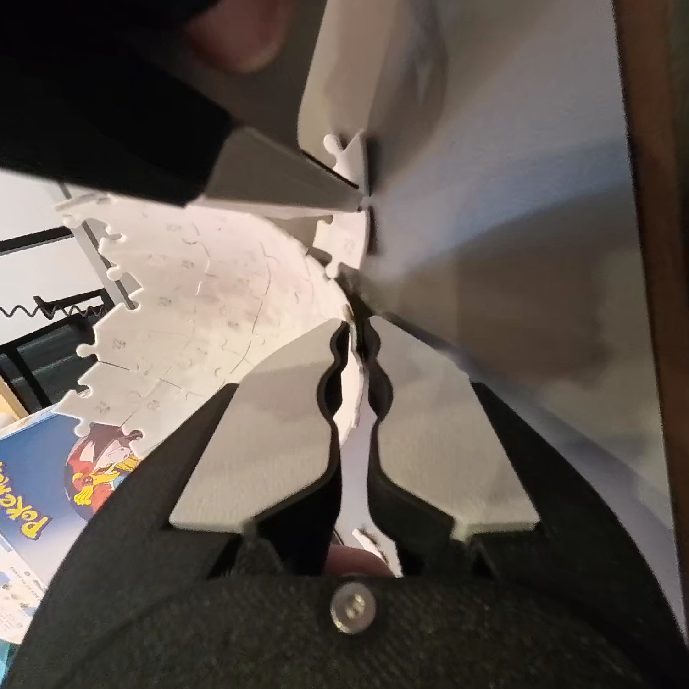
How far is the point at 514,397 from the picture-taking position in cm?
11.0

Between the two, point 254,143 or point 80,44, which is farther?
point 254,143

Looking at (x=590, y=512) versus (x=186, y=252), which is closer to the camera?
(x=590, y=512)

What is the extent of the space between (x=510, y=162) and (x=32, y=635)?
4.57 inches

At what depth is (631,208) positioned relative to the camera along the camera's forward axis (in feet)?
0.227

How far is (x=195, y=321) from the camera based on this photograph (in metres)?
0.182

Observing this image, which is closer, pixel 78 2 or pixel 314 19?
pixel 78 2

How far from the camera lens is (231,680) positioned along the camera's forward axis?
42mm

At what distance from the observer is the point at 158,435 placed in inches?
7.21

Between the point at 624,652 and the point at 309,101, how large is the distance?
142mm

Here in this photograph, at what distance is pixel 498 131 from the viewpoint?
0.264 ft

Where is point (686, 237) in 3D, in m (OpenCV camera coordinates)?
(0.091, -0.028, 0.096)

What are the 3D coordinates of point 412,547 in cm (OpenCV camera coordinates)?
(1.3, 4.0, 7.1)

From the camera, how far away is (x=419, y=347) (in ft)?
0.352

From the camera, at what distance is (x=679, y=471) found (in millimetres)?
87

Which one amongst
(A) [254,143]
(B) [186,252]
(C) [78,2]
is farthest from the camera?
(B) [186,252]

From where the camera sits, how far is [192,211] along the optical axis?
0.139m

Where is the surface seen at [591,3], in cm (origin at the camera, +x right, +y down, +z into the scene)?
(4.1, -5.7, 6.1)

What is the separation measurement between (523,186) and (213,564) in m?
0.095

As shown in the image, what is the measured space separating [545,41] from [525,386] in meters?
0.079

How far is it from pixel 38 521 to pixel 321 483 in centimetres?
36.2

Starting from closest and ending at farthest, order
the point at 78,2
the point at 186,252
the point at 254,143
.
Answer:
the point at 78,2 → the point at 254,143 → the point at 186,252

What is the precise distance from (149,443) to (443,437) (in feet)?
0.513
